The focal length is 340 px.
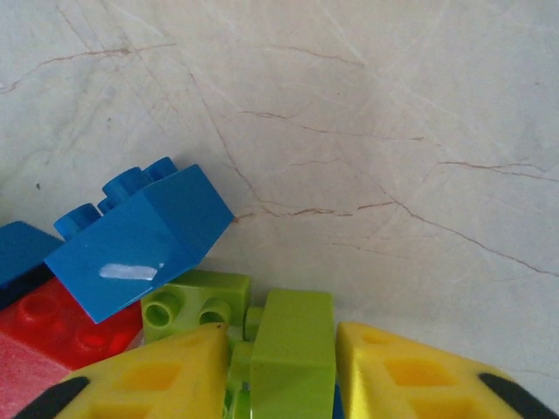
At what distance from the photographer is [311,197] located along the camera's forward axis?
0.10 metres

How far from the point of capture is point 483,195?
0.09 m

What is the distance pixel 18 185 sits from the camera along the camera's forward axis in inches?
4.18

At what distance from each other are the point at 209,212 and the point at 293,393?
4.8 centimetres

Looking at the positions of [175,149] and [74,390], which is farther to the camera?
[175,149]

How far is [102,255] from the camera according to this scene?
0.244ft

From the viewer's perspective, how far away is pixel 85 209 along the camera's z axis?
0.08 m

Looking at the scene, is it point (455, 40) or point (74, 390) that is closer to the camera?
point (74, 390)

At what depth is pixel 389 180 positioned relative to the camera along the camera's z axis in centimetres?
9.2

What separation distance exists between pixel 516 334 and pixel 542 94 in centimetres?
6.7

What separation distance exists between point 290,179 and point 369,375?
0.171 feet

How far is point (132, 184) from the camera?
0.08m

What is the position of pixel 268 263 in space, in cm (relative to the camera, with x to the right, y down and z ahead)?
(-0.2, 1.6, 10.3)

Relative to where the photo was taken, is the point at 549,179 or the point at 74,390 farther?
the point at 549,179

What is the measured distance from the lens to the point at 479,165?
8.8 centimetres

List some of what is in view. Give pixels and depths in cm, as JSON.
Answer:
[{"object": "tilted blue brick", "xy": [141, 240], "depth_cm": 7.3}, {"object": "lime green brick", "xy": [293, 345], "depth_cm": 8.0}]

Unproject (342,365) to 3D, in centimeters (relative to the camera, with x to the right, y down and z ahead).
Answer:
(1.6, 3.7, 8.1)

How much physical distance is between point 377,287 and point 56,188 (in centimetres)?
10.2
